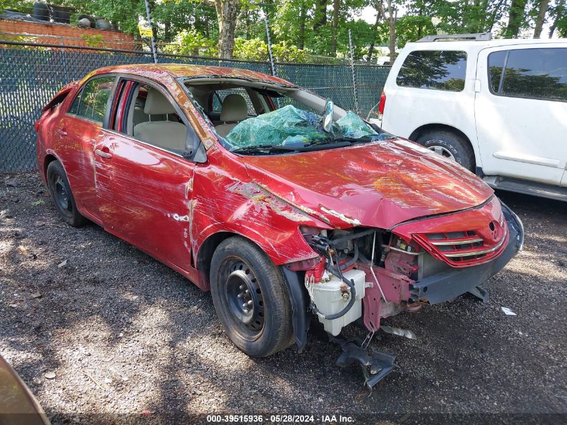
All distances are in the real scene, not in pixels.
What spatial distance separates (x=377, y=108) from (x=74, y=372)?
10.4 meters

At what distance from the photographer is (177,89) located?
3436mm

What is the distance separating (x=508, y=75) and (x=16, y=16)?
21411 mm

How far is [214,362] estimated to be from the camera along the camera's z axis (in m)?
2.91

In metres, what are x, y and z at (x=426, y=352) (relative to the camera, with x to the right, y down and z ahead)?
(0.99, 0.97, 3.08)

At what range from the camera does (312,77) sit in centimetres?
1012

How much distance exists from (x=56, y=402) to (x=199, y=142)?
184cm

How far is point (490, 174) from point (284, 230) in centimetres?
451

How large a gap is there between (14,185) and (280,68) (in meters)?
5.57

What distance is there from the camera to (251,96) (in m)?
4.81

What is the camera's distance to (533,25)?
18.7 meters

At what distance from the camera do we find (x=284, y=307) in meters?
2.62

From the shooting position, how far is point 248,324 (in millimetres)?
2887

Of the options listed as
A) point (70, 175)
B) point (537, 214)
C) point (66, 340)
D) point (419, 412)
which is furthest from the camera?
point (537, 214)

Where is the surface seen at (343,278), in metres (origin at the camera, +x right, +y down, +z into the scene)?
(0.32, 0.36, 2.40)

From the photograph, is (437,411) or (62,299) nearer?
(437,411)

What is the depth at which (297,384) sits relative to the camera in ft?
8.99

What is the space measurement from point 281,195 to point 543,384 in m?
2.04

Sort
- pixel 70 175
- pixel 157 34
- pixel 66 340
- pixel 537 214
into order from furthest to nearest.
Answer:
pixel 157 34 > pixel 537 214 > pixel 70 175 > pixel 66 340

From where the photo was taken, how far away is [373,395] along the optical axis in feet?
8.70

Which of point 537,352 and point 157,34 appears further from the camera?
point 157,34

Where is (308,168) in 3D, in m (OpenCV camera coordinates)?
(0.16, -0.29, 2.90)

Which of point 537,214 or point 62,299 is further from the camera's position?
point 537,214
